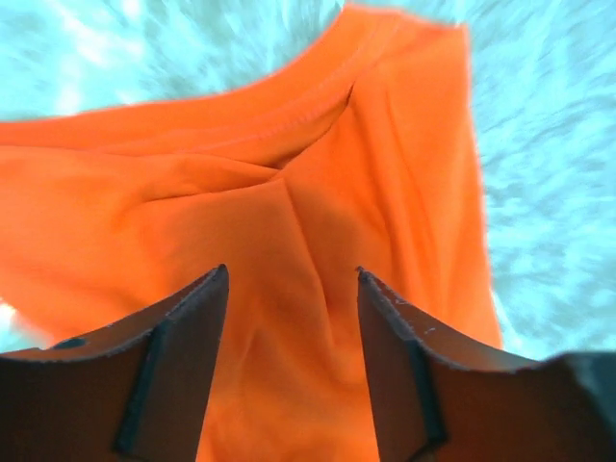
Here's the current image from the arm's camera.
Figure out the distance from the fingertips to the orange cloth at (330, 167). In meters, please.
0.068
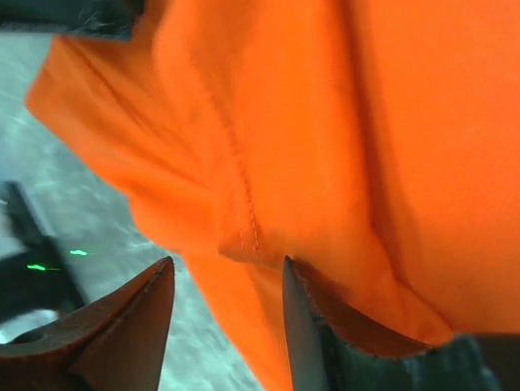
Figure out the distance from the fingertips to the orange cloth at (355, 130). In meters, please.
0.069
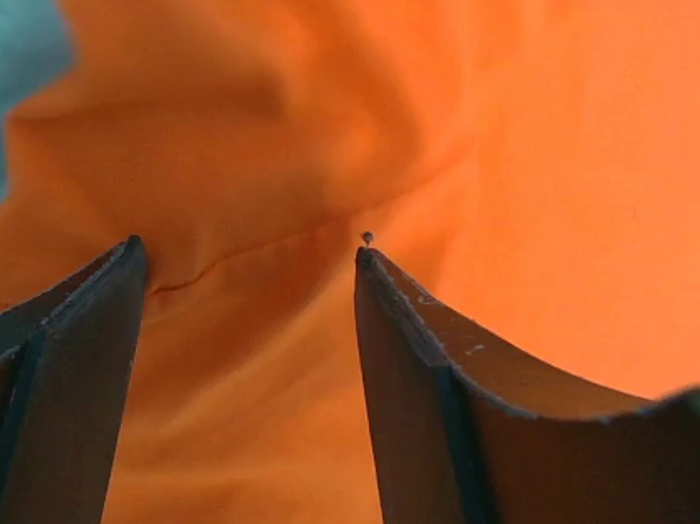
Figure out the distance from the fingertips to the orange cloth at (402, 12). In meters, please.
0.075
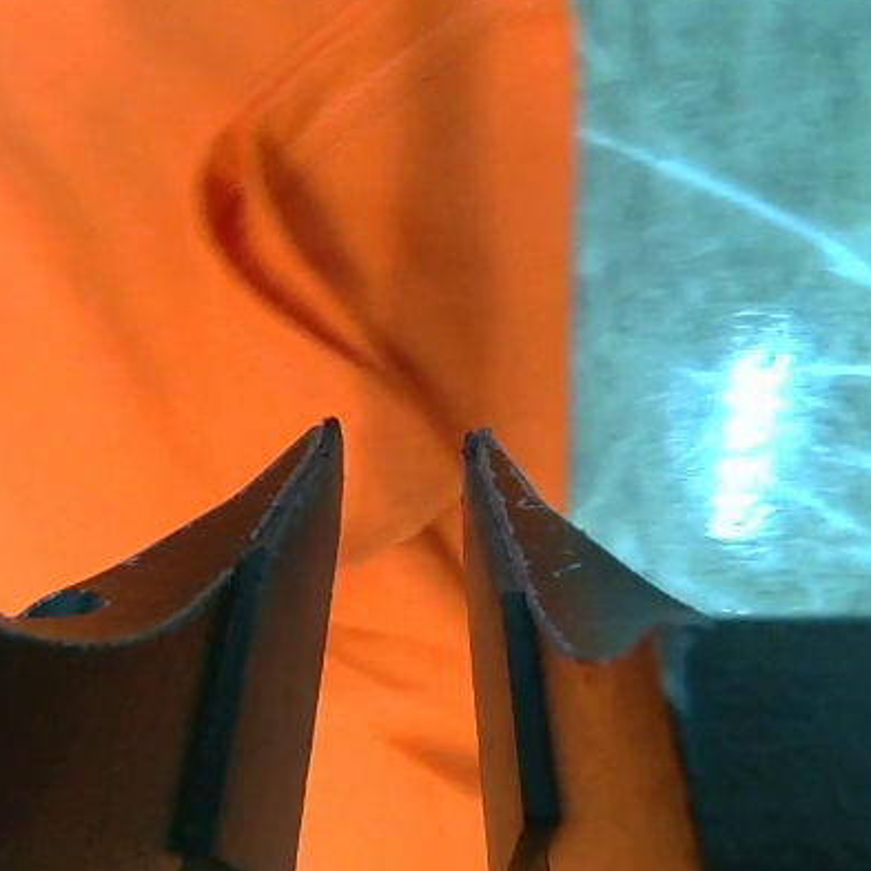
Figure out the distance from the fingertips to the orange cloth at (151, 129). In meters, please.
0.097
